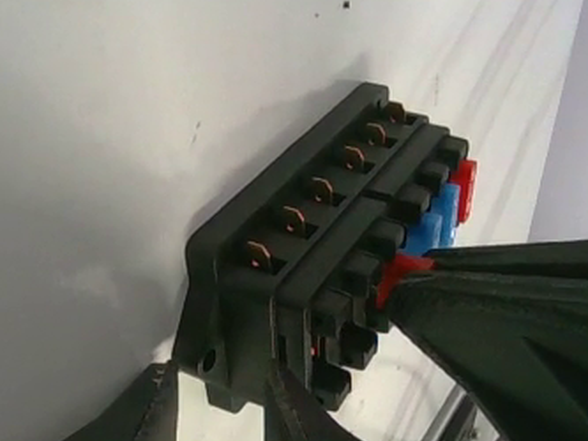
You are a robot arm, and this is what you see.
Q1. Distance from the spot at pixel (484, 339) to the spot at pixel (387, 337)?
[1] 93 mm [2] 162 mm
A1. [2] 162 mm

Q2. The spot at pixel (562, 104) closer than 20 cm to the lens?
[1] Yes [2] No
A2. [2] No

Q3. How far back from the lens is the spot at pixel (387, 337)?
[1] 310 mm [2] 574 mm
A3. [1] 310 mm

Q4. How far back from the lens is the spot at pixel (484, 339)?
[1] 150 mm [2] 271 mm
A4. [1] 150 mm

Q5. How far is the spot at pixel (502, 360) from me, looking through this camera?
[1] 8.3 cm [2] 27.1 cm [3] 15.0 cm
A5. [3] 15.0 cm

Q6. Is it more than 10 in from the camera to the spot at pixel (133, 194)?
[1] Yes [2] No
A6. [2] No

